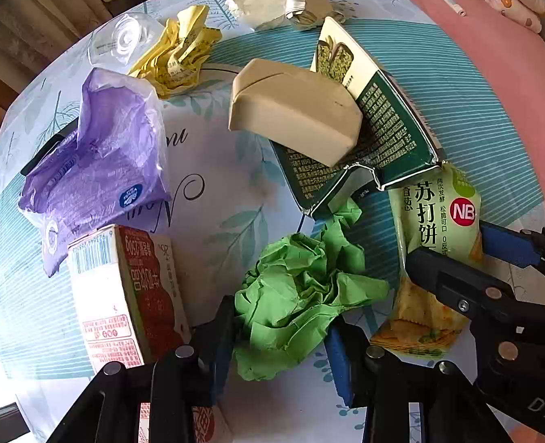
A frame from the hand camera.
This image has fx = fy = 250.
The actual distance between the beige box at <291, 111> and point <363, 411> is close to 163 mm.
From the viewpoint of this photo, point <176, 261> is 133 mm away.
In camera coordinates, the purple plastic bag at <97, 168> has a depth of 105 mm.
The crumpled green paper ball at <299, 294> sits 91 mm from the camera.
The depth of the dark green torn box at <373, 127> exceeds that of the red-and-white carton at <125, 290> by 20 mm.
Measured from the camera, the beige box at <291, 111> is 90 mm away.
Point <308, 404> appears at a camera distance of 112 mm.
The distance between the camera and point <118, 112> comes out to 100 mm.
